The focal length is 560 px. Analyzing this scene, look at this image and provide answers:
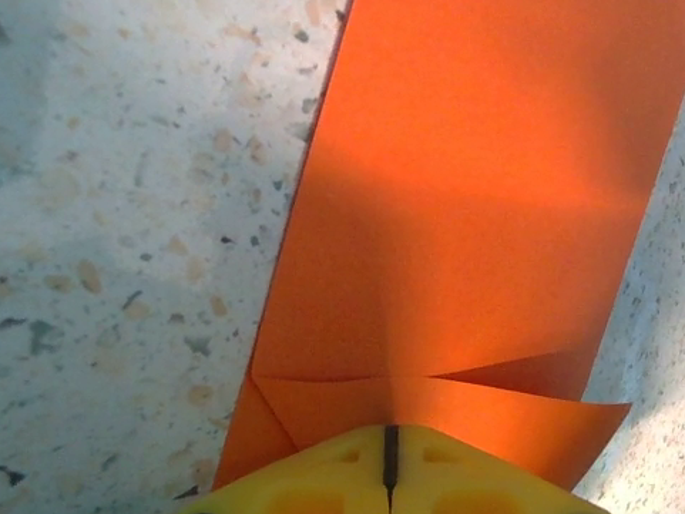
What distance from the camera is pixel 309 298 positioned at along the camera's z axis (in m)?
0.077

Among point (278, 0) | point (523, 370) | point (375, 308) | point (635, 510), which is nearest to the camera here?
point (278, 0)

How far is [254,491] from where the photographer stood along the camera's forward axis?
7.1cm

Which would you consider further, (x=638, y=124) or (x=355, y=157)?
(x=638, y=124)

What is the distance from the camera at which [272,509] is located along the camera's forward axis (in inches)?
2.76

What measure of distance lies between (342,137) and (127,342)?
0.120ft

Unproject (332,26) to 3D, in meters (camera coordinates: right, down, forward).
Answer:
(-0.001, -0.029, 0.069)

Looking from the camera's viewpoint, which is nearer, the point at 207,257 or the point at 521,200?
the point at 207,257

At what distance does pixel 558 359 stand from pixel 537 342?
0.039 feet

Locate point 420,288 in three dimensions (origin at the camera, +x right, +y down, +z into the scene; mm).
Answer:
(13, 5, 90)

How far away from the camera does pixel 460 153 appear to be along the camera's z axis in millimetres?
87

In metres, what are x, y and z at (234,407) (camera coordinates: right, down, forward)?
(-0.014, 0.020, 0.075)

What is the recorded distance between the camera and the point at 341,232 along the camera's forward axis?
0.255 ft

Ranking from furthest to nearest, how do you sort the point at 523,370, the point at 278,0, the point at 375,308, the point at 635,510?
the point at 635,510, the point at 523,370, the point at 375,308, the point at 278,0

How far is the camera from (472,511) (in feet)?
0.233

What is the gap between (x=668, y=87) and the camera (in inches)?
4.86

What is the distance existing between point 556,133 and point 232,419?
0.075m

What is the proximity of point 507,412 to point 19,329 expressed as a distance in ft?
0.297

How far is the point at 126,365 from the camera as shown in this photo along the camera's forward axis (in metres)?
0.065

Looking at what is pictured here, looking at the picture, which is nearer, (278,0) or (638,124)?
(278,0)

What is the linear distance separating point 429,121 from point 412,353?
38 millimetres

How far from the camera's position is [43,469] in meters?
0.062
